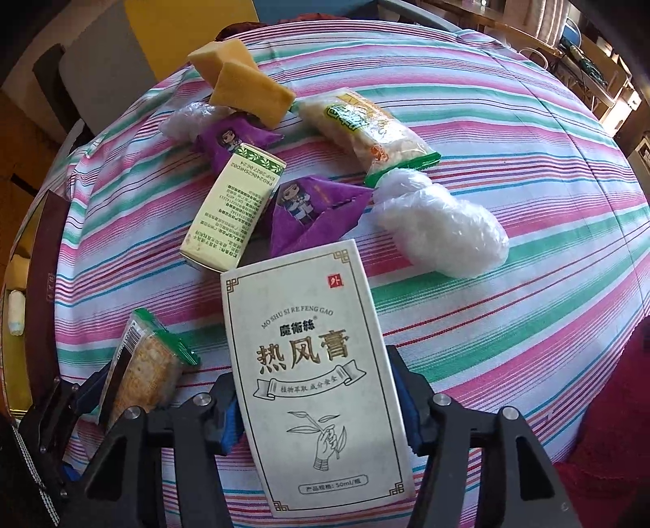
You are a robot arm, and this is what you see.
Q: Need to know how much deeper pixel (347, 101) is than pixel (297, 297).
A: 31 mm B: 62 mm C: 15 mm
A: B
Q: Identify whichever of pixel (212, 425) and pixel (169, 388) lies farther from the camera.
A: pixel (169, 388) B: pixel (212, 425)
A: A
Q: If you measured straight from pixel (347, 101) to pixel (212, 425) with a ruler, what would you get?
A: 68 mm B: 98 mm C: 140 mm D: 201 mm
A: D
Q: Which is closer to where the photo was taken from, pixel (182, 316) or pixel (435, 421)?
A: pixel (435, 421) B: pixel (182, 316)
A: A
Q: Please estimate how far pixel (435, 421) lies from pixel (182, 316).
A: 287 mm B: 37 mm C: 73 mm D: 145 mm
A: D
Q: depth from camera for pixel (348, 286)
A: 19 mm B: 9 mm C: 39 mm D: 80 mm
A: D
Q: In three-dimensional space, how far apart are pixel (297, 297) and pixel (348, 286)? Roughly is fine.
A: 17 mm
